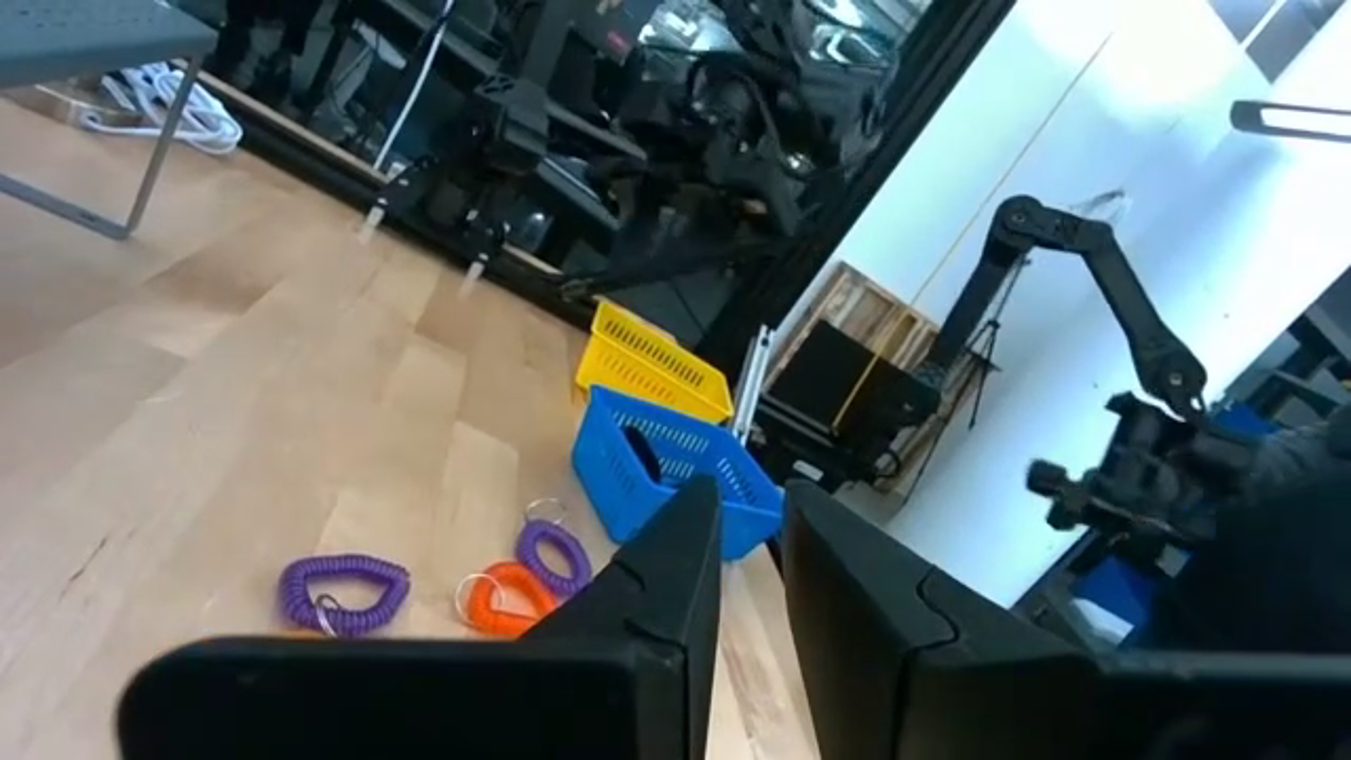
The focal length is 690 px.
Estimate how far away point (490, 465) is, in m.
0.43
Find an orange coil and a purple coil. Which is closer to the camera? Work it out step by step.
Orange coil: pixel (518, 579), depth ≈ 35.4 cm
Purple coil: pixel (345, 566), depth ≈ 29.1 cm
Compare the depths: 29.1 < 35.4
Answer: purple coil
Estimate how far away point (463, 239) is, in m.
0.71
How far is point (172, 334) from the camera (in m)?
0.36
